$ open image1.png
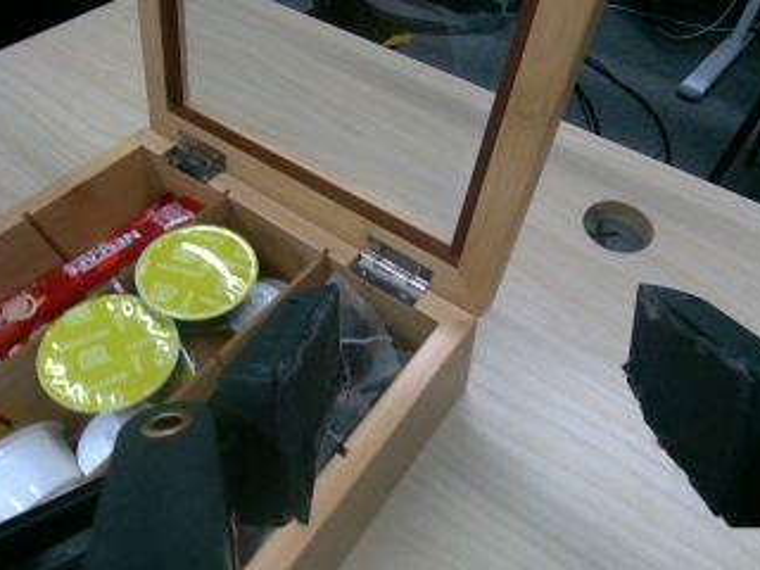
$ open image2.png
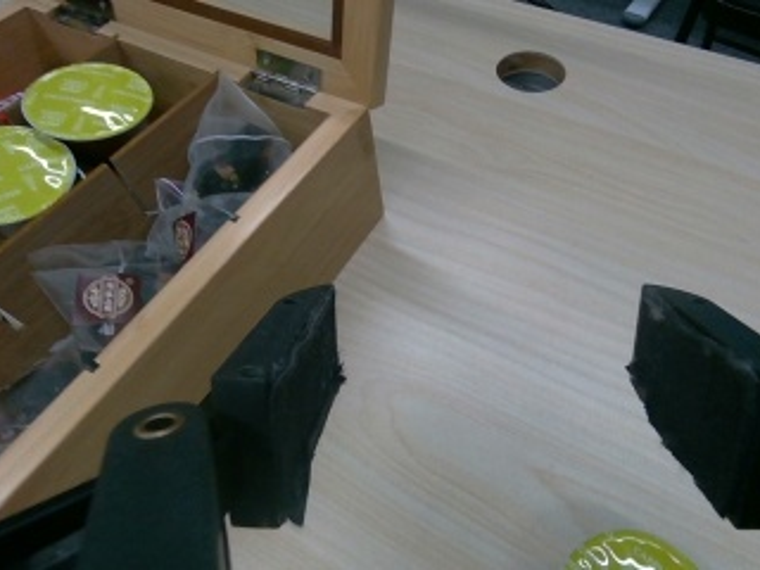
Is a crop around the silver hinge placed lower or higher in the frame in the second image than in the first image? higher
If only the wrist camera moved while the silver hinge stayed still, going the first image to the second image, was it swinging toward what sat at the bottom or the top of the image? the bottom
